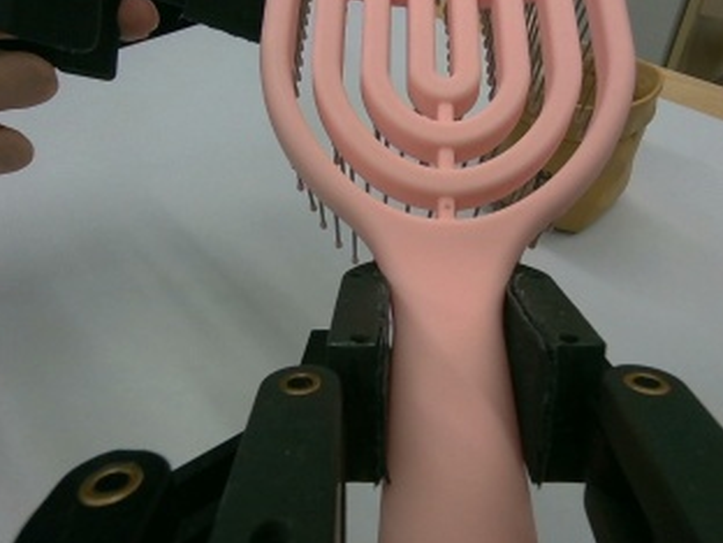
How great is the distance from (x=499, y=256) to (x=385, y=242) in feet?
0.073

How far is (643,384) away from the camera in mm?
69

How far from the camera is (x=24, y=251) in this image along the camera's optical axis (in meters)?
0.303

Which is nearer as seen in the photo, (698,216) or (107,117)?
(698,216)

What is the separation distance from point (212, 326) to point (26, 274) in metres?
0.120

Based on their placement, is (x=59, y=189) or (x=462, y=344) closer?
(x=462, y=344)

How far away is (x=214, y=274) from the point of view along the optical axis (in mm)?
277

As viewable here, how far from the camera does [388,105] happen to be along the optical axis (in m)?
0.103

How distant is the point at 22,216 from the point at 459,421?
0.337m

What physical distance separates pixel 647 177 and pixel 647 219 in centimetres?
4.1

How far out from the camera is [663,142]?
0.327m

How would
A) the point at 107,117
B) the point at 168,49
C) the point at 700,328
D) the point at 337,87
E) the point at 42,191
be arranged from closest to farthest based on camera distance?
the point at 337,87 < the point at 700,328 < the point at 42,191 < the point at 107,117 < the point at 168,49

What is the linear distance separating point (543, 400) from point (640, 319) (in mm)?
187

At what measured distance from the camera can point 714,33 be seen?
132.7 centimetres

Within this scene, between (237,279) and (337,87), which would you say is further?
(237,279)

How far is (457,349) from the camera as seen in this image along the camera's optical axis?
0.088m

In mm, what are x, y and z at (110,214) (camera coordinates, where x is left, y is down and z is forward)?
(154, -35, 321)

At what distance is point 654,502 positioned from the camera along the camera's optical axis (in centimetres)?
5.2

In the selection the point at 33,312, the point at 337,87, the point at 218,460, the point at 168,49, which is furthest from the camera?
the point at 168,49

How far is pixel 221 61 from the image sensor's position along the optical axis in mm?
467

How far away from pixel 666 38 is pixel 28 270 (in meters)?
1.474

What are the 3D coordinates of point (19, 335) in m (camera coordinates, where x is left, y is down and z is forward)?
(0.167, 0.031, 0.259)

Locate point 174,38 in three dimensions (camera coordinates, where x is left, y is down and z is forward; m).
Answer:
(0.185, -0.233, 0.516)
